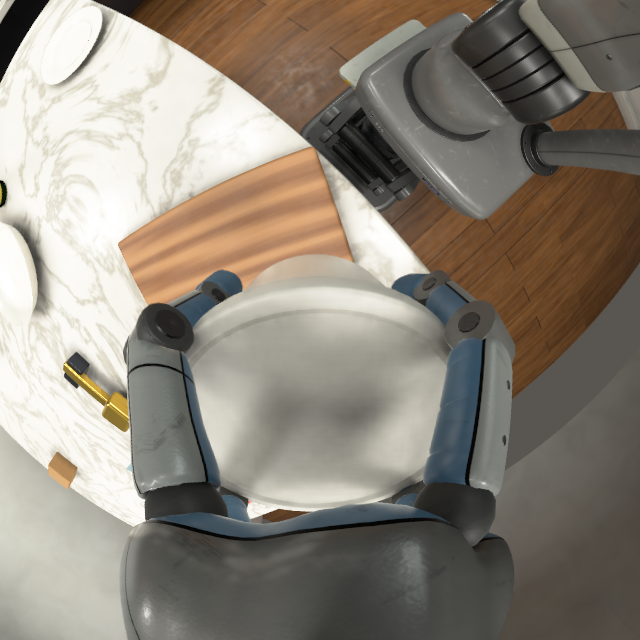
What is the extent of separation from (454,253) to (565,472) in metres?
2.602

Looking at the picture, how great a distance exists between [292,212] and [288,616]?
15.87 inches

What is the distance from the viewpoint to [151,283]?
419 mm

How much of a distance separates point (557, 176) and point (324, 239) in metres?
1.707

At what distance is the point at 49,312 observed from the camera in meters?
0.458

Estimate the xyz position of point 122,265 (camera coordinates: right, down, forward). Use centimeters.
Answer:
(-35.6, -9.8, 42.0)

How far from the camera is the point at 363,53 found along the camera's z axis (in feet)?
0.995

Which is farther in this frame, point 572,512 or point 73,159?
point 572,512

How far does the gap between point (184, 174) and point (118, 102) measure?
20.4 centimetres

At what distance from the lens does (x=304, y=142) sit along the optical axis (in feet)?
1.136

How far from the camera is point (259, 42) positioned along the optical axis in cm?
84.7

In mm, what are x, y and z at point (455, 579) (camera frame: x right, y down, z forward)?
(16, 31, 21)

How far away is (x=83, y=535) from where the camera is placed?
113.3 centimetres

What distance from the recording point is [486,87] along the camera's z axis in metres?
0.181

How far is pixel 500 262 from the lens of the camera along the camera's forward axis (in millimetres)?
1350

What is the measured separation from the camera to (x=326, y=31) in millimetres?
826

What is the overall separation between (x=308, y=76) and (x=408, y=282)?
138.0 cm

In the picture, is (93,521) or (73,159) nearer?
(73,159)

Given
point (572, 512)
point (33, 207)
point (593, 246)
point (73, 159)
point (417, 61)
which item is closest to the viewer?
point (417, 61)

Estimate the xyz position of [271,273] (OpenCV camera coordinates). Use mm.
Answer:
(-19, -18, 108)

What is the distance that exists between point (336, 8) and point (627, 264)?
2697 millimetres

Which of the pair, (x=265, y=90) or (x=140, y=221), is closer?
(x=140, y=221)

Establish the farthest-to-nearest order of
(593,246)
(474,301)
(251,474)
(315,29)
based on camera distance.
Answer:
1. (593,246)
2. (315,29)
3. (251,474)
4. (474,301)
